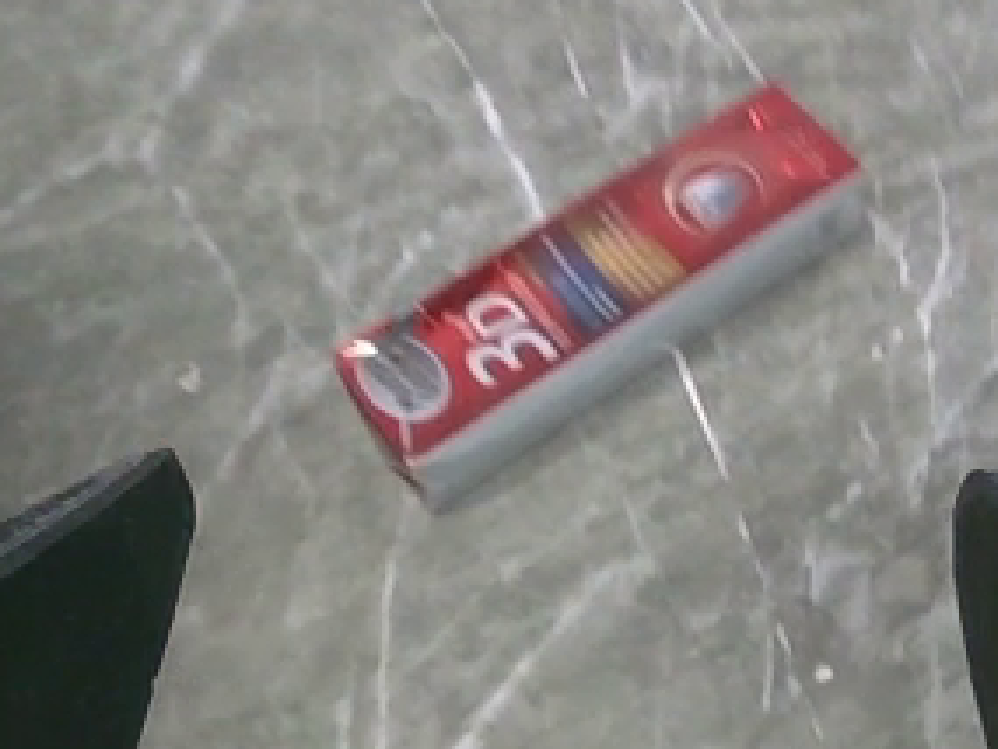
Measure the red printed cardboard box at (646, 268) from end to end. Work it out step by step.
Physical size ≈ 19.6 cm
Endpoints: (375, 436), (842, 147)
Size in pixels = √((842 − 375)² + (436 − 147)²) = 549 px
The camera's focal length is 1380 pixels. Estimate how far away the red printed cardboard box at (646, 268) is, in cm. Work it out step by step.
Depth = focal length × physical size / size in pixels = 1380 × 19.6 / 549 = 49.3 cm
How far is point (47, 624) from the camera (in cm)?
11.5
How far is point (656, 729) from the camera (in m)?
0.444
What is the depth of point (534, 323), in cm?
47.9
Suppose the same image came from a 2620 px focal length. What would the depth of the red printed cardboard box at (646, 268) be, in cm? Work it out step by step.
Depth = focal length × physical size / size in pixels = 2620 × 19.6 / 549 = 93.5 cm
